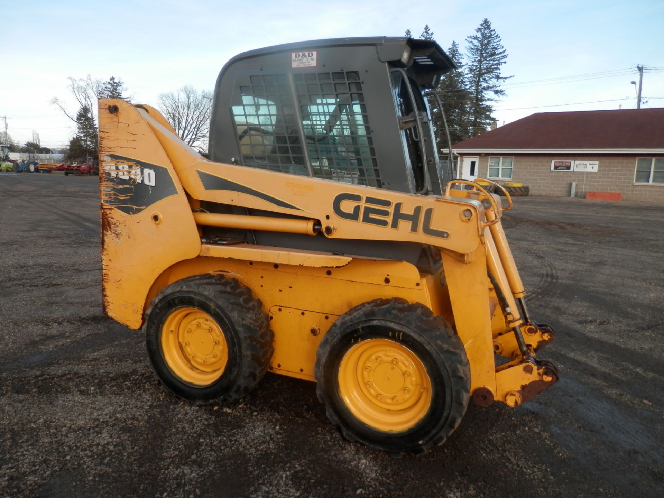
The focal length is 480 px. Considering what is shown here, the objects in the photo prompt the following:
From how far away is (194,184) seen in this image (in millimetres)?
3531

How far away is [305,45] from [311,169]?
81 cm

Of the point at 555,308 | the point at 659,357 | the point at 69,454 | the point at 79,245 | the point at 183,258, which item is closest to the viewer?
the point at 69,454

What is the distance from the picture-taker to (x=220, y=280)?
347 centimetres

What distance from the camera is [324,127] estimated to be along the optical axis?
3.28m

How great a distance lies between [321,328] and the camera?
340cm

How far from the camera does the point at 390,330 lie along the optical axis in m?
2.89

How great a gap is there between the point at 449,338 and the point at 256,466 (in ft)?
4.57

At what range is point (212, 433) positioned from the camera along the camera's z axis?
3248 mm

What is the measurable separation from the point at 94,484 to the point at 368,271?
80.1 inches

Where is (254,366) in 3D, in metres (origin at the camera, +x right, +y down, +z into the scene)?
(-0.54, 0.81, 3.36)

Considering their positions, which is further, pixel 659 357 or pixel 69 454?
pixel 659 357

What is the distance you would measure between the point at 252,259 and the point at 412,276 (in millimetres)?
1087

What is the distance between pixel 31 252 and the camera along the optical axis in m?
8.87

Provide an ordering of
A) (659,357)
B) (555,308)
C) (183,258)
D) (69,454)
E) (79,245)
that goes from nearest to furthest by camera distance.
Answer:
(69,454), (183,258), (659,357), (555,308), (79,245)

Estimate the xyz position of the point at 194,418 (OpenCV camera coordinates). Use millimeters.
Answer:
(-976, 1205, 3439)

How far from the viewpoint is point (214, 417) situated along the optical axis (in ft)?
11.3

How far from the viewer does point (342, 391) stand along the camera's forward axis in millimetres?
3104

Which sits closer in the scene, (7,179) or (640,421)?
(640,421)

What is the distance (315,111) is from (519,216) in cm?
1447

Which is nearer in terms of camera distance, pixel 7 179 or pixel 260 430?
pixel 260 430

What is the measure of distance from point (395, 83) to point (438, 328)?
1639 millimetres

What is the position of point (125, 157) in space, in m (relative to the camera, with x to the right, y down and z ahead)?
(-1.54, -0.68, 3.60)
